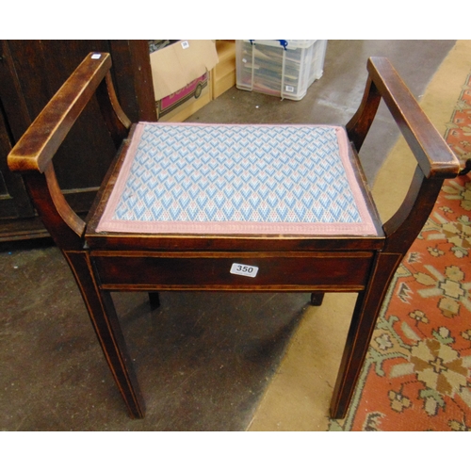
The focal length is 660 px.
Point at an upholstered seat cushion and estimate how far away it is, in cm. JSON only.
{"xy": [236, 181], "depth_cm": 107.7}
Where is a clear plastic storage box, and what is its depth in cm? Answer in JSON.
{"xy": [279, 65], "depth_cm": 251.2}
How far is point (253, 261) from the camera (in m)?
1.028
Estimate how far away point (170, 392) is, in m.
1.346
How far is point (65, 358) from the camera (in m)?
1.414
